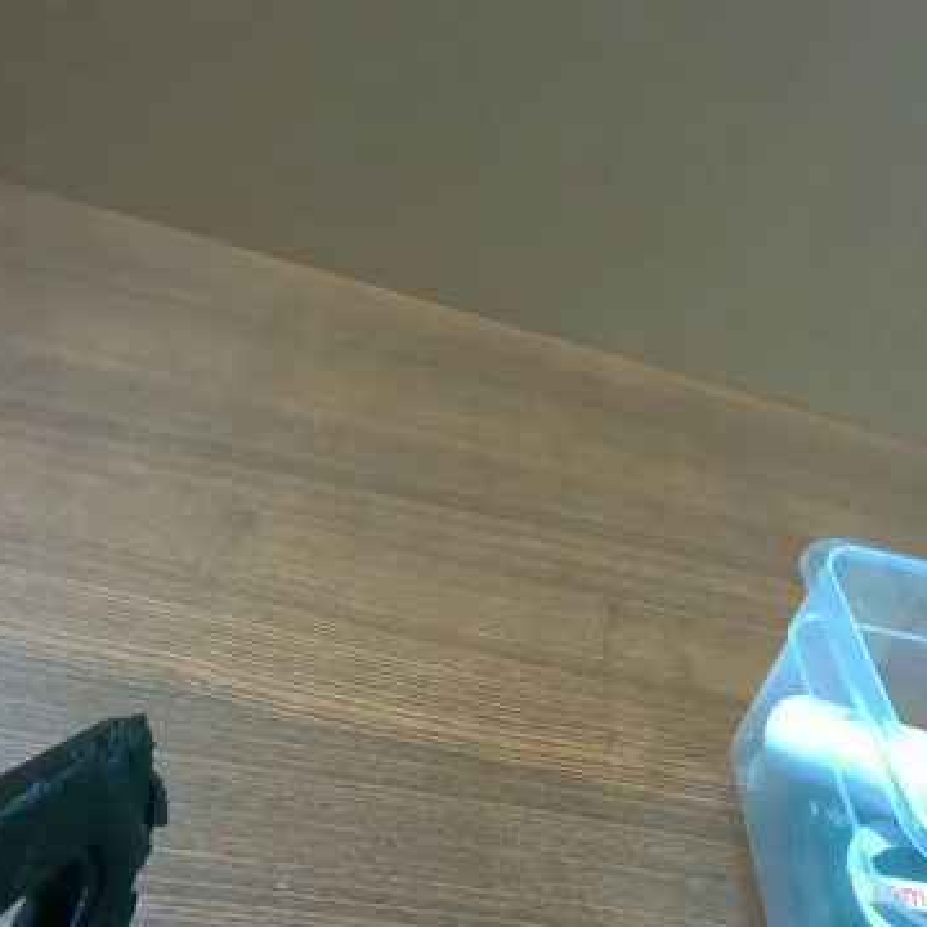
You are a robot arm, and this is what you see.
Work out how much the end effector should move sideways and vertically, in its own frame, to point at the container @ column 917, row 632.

134 mm to the right and 123 mm down.

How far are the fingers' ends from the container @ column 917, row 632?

Approximately 259 mm.

